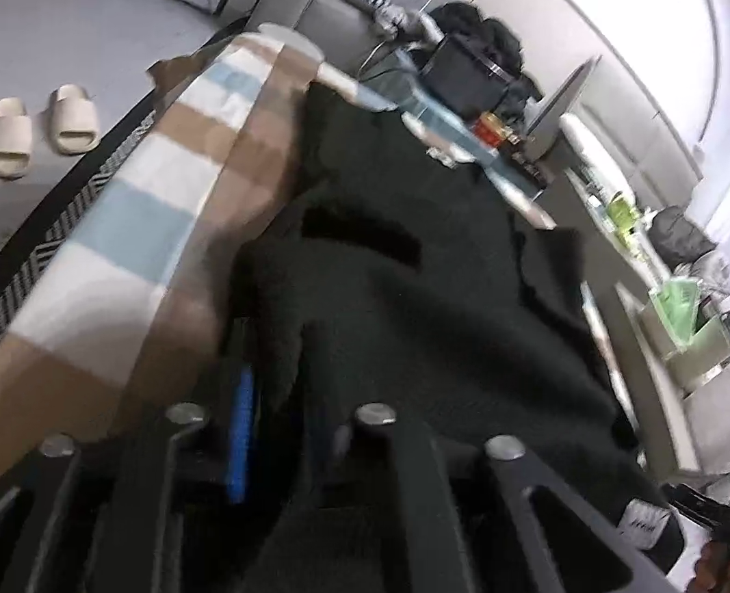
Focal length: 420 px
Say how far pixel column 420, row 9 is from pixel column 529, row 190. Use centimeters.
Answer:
Just about 159.6 cm.
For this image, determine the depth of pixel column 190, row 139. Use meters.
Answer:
Looks like 0.325 m.
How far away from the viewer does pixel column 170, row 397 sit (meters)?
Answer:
Looks like 0.203 m.
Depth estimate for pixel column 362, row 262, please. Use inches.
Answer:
Somewhere near 12.1 in.
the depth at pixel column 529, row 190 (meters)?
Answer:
Approximately 1.454 m.
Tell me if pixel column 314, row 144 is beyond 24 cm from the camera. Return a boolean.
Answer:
True
